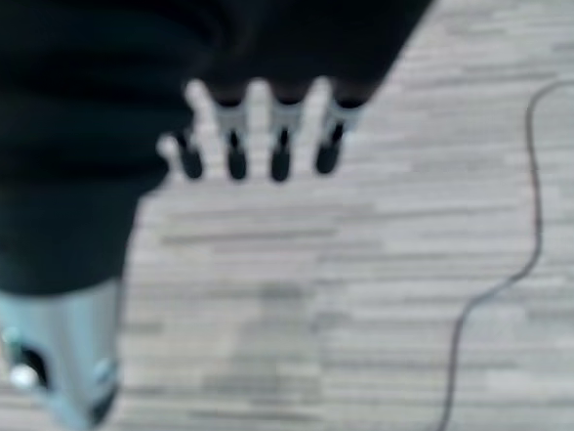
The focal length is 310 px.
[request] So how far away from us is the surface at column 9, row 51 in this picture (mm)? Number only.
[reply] 75
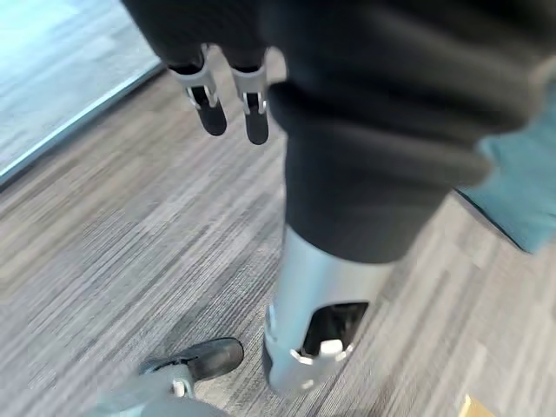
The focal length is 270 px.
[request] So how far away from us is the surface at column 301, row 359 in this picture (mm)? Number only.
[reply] 99
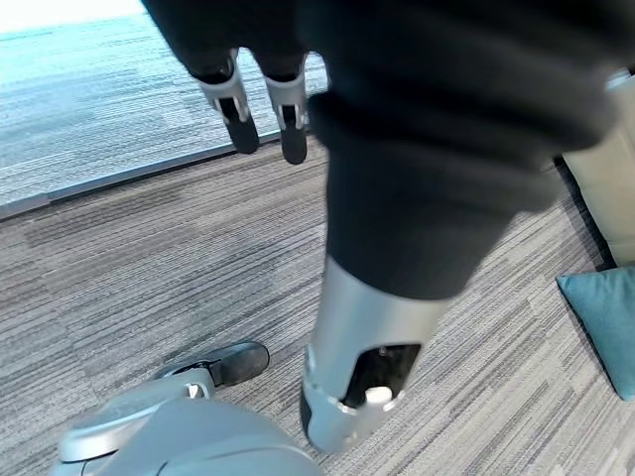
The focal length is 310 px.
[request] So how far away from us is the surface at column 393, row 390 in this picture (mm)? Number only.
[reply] 89
